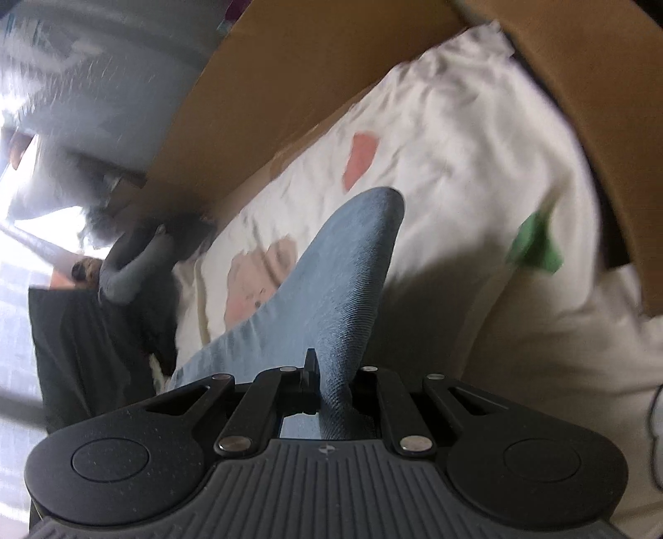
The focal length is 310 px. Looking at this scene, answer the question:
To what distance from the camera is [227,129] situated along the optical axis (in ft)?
1.752

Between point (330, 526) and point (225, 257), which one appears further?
point (225, 257)

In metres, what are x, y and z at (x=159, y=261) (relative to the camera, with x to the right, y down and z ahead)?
(-0.449, -0.048, 0.733)

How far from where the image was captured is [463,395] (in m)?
0.080

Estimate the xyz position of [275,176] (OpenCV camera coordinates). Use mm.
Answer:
(-97, -194, 548)

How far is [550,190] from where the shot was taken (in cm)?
16.8

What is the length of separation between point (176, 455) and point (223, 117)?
0.594 meters

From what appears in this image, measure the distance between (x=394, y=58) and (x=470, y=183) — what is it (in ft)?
0.831

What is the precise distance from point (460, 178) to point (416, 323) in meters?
0.129

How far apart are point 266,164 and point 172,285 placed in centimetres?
37.2

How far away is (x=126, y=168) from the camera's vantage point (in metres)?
0.686

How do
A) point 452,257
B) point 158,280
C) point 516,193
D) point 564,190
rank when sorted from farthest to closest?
1. point 158,280
2. point 452,257
3. point 516,193
4. point 564,190

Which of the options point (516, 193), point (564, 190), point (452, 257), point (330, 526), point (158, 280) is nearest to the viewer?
point (330, 526)

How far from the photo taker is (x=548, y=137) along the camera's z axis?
16.9 centimetres

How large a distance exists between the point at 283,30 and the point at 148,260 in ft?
2.156

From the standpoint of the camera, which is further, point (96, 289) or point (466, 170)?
point (96, 289)

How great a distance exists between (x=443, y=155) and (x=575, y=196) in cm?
13.4

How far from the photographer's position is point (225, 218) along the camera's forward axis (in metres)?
0.716

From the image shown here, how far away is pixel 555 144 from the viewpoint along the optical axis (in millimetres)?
163

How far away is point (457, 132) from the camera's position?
243mm

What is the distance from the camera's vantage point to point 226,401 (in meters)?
0.080

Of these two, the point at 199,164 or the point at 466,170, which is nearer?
the point at 466,170

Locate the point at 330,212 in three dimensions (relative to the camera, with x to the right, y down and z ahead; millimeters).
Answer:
(5, -82, 368)
